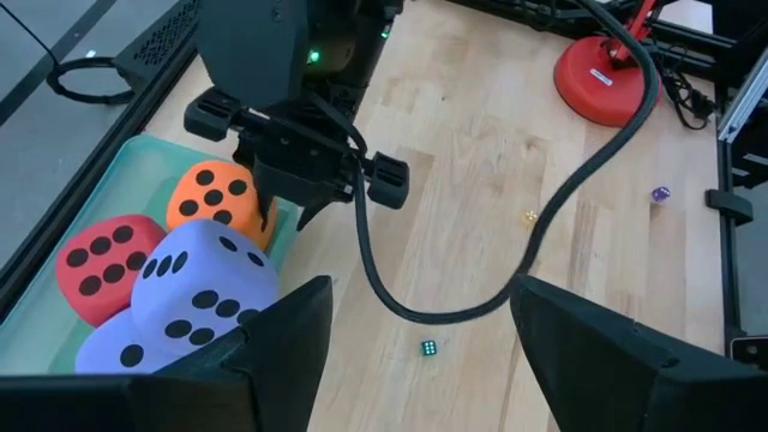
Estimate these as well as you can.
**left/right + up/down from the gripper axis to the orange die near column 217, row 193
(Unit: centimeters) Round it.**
17 cm to the left and 4 cm down.

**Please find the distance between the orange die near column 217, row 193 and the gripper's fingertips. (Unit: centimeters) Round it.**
30 cm.

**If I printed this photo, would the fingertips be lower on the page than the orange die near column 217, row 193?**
Yes.

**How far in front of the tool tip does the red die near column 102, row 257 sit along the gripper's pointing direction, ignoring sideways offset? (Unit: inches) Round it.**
8 in.

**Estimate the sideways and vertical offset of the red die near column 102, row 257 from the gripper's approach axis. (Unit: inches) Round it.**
10 in to the left and 3 in down.

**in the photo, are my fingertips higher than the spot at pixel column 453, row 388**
Yes.

